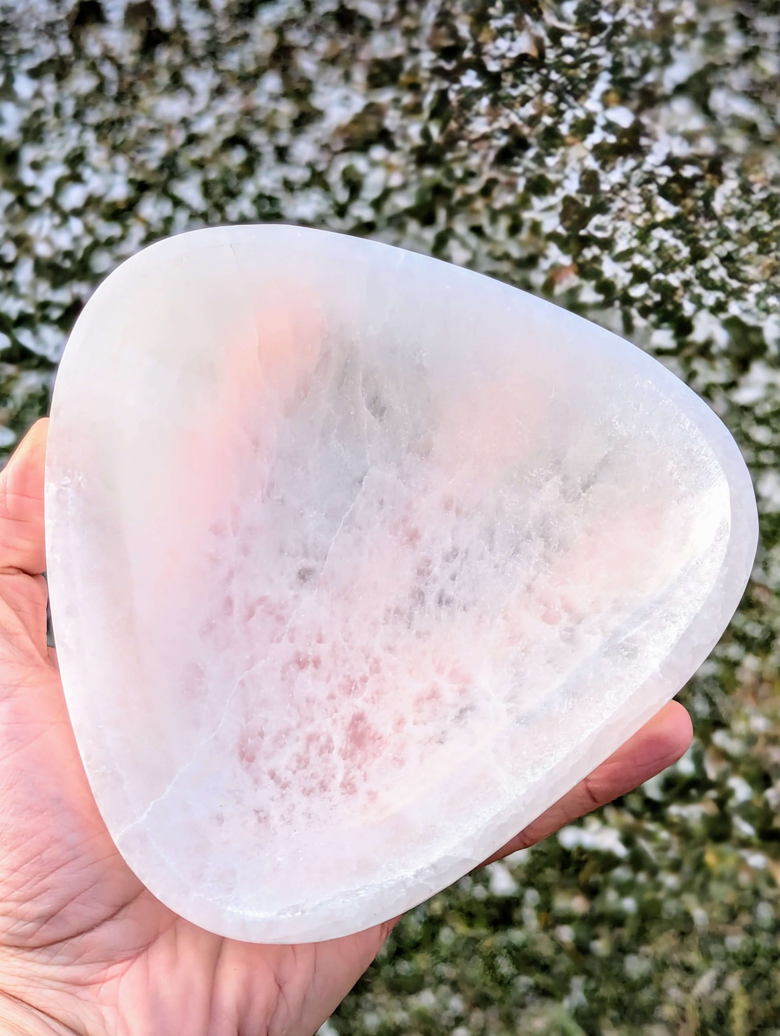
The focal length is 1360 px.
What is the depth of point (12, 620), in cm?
31.8
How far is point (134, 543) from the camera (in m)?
0.29
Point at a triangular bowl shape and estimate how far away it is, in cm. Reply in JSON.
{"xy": [362, 567], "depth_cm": 32.4}
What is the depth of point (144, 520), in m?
0.30
